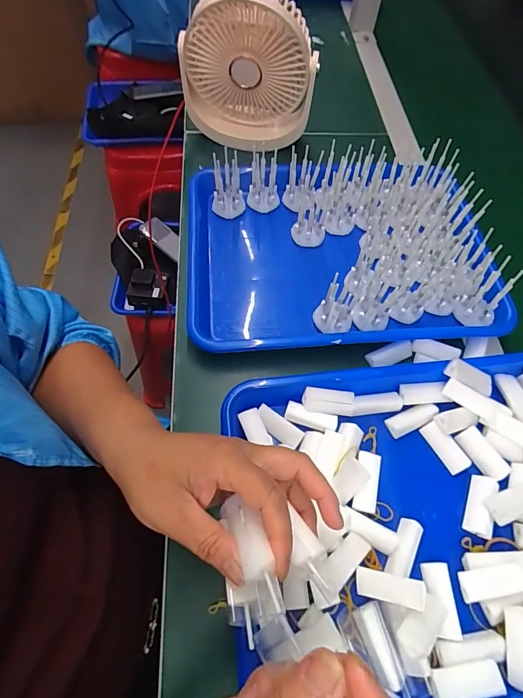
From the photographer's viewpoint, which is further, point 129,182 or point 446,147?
point 129,182

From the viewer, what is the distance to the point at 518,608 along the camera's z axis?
274mm

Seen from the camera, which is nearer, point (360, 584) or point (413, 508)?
point (360, 584)

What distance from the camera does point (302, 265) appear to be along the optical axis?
0.430m

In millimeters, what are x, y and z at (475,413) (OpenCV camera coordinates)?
(190, 56, 336)

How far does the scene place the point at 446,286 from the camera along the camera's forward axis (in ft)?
1.329

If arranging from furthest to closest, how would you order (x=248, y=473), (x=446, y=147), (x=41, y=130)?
(x=41, y=130) > (x=446, y=147) > (x=248, y=473)

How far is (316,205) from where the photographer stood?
0.452 metres

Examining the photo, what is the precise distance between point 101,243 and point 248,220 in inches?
47.02

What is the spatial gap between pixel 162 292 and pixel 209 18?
0.449m

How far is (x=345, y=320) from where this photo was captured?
38.6 centimetres

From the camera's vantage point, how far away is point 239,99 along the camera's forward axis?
470 mm

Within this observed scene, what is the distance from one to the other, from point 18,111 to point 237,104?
1323 mm

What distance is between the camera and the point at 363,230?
443 millimetres

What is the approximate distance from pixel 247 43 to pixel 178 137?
0.500 metres

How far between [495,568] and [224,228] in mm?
406

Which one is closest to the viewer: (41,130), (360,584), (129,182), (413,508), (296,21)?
(360,584)

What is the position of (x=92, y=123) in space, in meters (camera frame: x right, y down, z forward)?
(-0.395, -0.529, 0.874)

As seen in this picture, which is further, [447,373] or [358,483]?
[447,373]

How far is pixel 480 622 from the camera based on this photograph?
0.937ft

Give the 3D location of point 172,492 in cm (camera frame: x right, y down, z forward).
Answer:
(-5.1, 8.2, 22.6)

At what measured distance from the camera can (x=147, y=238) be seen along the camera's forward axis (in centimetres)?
79.7

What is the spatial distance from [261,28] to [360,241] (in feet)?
0.864
